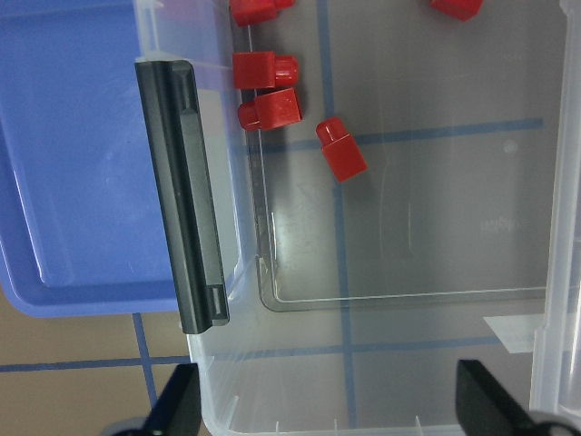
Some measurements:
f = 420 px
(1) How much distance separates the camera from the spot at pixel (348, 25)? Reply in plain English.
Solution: The z-distance from the camera to the spot at pixel (348, 25) is 39.9 centimeters.
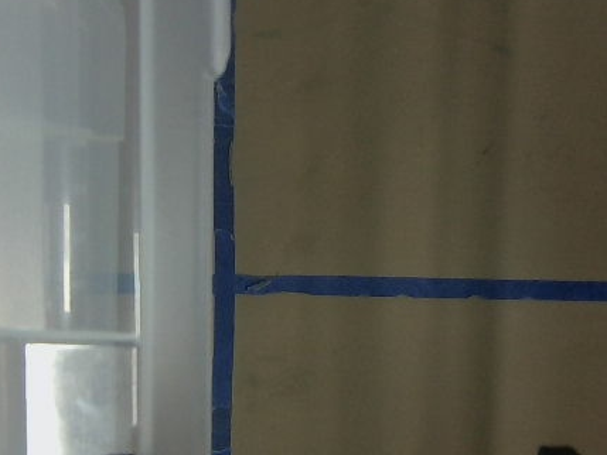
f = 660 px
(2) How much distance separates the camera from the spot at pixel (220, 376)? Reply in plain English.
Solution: The z-distance from the camera to the spot at pixel (220, 376) is 32.4 centimeters.
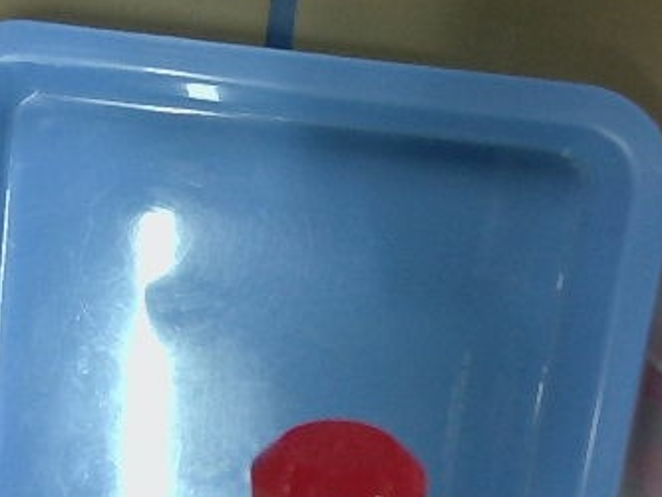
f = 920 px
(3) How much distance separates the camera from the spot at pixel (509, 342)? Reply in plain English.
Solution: The z-distance from the camera to the spot at pixel (509, 342) is 36.0 centimeters.
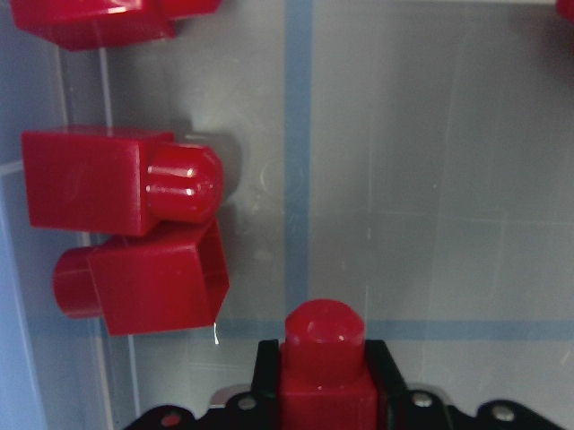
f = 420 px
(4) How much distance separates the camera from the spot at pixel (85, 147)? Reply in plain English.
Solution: The z-distance from the camera to the spot at pixel (85, 147) is 12.7 centimeters.
